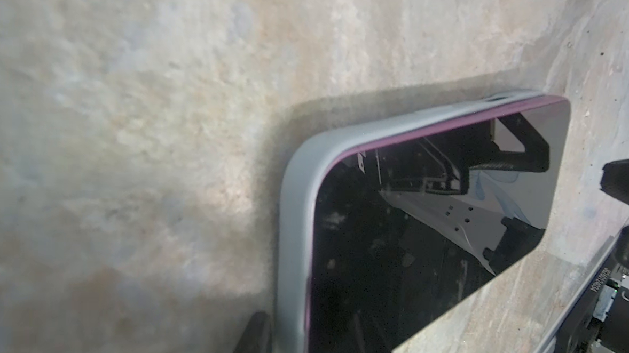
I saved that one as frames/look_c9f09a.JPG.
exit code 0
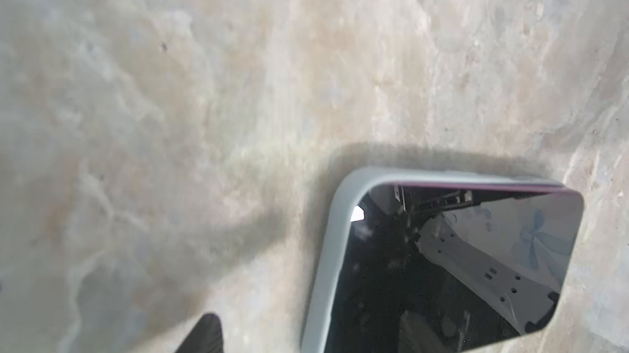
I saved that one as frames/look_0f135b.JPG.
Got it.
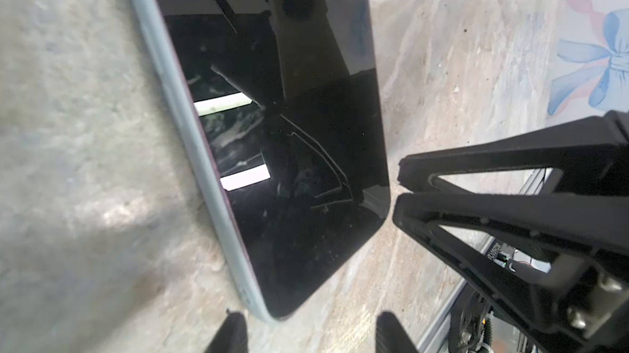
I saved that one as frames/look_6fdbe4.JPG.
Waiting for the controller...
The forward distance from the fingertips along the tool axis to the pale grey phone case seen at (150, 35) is 2.6 cm.
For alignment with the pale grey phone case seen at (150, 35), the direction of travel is left.
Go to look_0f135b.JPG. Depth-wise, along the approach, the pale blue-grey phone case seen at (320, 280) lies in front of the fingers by 2.5 cm.
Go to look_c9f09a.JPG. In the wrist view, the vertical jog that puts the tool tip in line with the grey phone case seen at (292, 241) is 2.6 cm up.
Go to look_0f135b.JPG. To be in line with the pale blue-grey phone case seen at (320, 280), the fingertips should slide 0.4 cm right.
